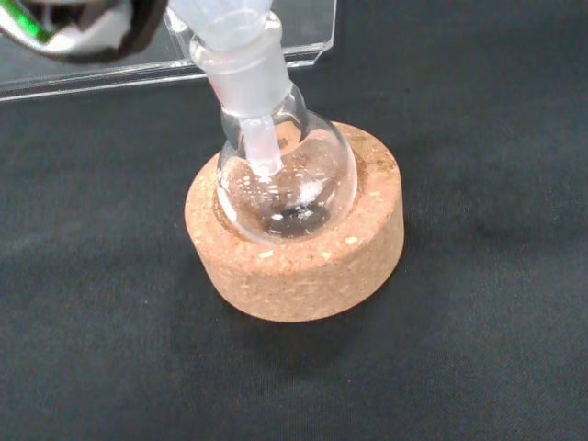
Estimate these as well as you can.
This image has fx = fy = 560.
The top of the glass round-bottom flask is 6.6 centimetres above the table.
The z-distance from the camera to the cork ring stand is 17.8 centimetres.
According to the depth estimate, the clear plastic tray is 33.9 centimetres from the camera.
